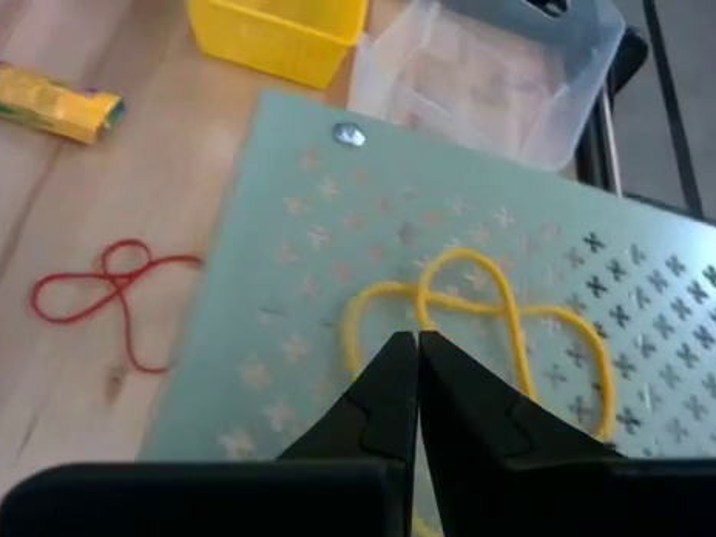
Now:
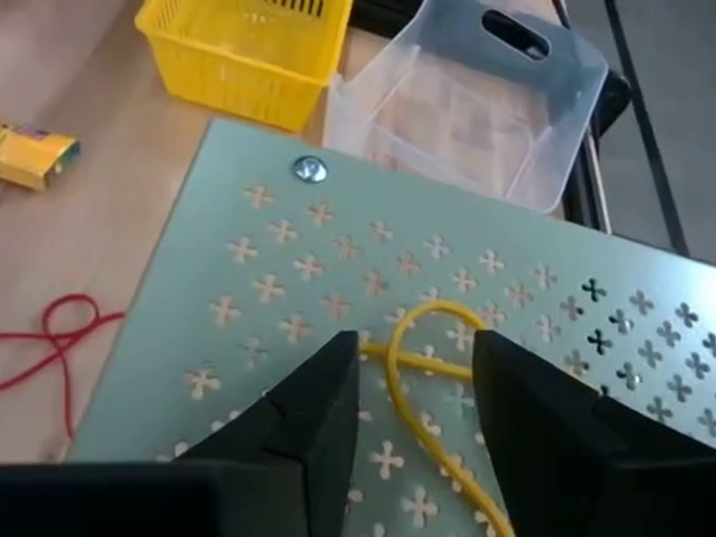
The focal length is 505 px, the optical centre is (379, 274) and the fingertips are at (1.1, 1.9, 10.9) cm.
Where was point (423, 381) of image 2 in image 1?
[446, 314]
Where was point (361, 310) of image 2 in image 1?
[395, 257]
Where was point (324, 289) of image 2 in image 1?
[364, 239]
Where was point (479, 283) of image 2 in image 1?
[493, 234]
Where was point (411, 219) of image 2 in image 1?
[435, 180]
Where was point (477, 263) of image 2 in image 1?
[492, 218]
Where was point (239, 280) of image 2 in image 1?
[295, 231]
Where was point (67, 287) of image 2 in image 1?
[121, 233]
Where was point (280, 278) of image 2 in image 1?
[327, 228]
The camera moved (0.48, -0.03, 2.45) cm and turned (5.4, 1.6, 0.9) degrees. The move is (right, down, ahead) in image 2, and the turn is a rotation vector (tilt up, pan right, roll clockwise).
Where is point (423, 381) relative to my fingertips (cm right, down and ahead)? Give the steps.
Match in image 1: (446, 314)
Lens distortion: small
Without the rotation = (446, 314) rotated by (-5.4, -1.6, -0.9) degrees = (433, 361)
Shift in y = 361 - 381 = -20 px
Pixels from centre = 361 - 274 = 87 px
Depth = (focal length * move down - pixels from centre * move ahead) / shift = (505 * (-0.03) - 87 * 2.45) / (-20) = (-15.15 - 213.15) / (-20) = -228.3 / (-20) = 11.4 cm
Right of the camera = (x - centre x) * depth / focal length = (423 - 379) * 11.4 / 505 = 1.0 cm
Down from the camera = (y - centre y) * depth / focal length = (381 - 274) * 11.4 / 505 = 2.4 cm
From the fingertips = (right, down, depth) - fingertips = (1.0, 2.4, 11.4) - (1.1, 1.9, 10.9) = (-0.1, 0.5, 0.5) cm
If I closed now, would that point be between the fingertips? yes
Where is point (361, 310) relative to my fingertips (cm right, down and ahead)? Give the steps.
Match in image 1: (395, 257)
Lens distortion: small
Without the rotation = (395, 257) rotated by (-5.4, -1.6, -0.9) degrees = (381, 304)
Shift in x = 381 - 361 = 20 px
Pixels from centre = 381 - 379 = 2 px
Depth = (focal length * move right - pixels from centre * move ahead) / shift = (505 * 0.48 - 2 * 2.45) / 20 = (242.4 - 4.9) / 20 = 237.5 / 20 = 11.9 cm
Right of the camera = (x - centre x) * depth / focal length = (361 - 379) * 11.9 / 505 = -0.4 cm
Down from the camera = (y - centre y) * depth / focal length = (310 - 274) * 11.9 / 505 = 0.8 cm
From the fingertips = (right, down, depth) - fingertips = (-0.4, 0.8, 11.9) - (1.1, 1.9, 10.9) = (-1.5, -1.1, 1.0) cm
If I closed now, would that point be between the fingertips? maybe
